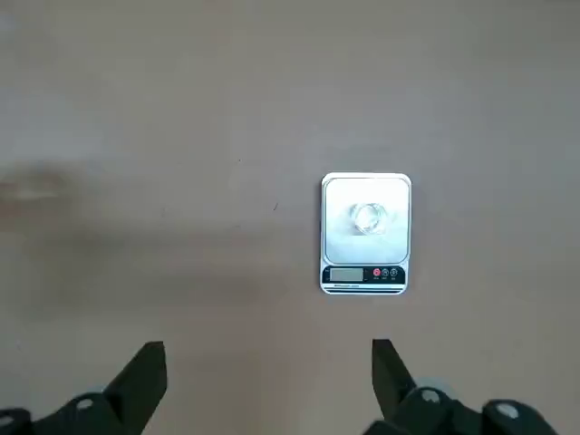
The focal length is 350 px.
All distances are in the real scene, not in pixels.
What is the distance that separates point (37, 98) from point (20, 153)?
0.098 m

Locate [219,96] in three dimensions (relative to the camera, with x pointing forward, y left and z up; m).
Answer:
(0.583, 0.119, 0.204)

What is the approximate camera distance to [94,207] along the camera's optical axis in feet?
1.966

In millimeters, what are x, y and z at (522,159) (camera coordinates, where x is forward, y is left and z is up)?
(588, -391, 100)

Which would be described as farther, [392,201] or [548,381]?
[548,381]

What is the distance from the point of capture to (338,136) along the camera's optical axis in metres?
0.588

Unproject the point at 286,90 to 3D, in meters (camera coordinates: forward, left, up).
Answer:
(0.582, 0.007, 0.214)

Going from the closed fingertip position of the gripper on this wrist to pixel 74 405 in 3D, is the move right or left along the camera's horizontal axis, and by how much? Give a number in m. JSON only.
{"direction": "left", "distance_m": 0.050}

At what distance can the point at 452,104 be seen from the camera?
58.2 centimetres

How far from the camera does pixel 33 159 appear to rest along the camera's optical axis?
0.593m

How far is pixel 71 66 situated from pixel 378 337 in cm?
69.6

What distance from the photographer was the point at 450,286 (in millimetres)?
606

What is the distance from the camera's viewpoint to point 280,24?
57.3 cm

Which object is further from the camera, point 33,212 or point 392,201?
point 33,212

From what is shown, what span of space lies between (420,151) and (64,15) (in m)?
0.631

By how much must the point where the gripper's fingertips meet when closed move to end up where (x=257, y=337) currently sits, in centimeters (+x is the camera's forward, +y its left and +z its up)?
(45.8, 5.0, -15.3)

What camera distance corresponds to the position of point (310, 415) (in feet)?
2.043

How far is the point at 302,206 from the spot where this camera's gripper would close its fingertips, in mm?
450

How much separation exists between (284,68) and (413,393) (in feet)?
1.866

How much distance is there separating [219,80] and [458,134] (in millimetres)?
409

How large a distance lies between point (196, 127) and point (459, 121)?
44.2 cm

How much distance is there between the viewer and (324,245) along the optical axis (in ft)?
1.878

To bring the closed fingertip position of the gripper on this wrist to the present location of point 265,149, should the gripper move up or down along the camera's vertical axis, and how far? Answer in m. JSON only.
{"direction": "up", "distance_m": 0.171}

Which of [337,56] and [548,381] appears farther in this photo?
[548,381]

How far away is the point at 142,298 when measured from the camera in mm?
610
